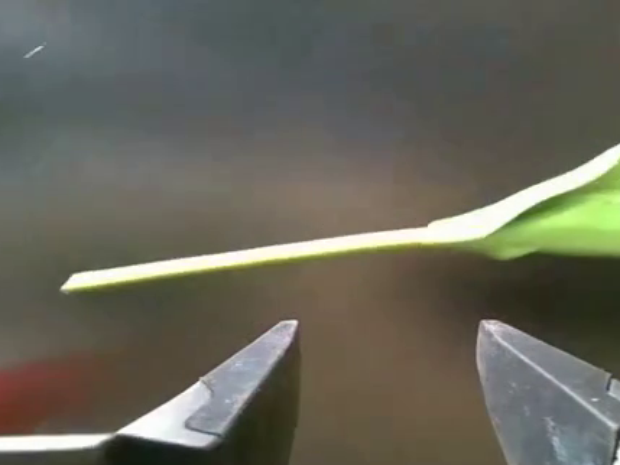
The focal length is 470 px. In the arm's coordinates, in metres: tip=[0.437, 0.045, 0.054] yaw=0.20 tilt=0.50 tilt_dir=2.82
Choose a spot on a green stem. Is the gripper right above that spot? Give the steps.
Green stem: pixel (399, 238)
Going straight down, the gripper lands at: (457, 298)
Error right in the image ≈ -0.021 m
Error up in the image ≈ 0.019 m
Image right, in the arm's axes = (cos(yaw), sin(yaw)) = (cos(0.20), sin(0.20)) = (0.980, 0.199)
Image up, in the arm's axes = (-sin(yaw), cos(yaw)) = (-0.199, 0.980)
Move = error right × image right + error up × image up = -0.021 × (0.980, 0.199) + 0.019 × (-0.199, 0.980) = (-0.024, 0.014) m
Target = tip + move = (0.437, 0.045) + (-0.024, 0.014) = (0.413, 0.059) m
Distance to move = √((-0.024)² + 0.014²) = 0.028 m
Lined up (within 0.02 m)? 0.028 ≥ 0.02, so no
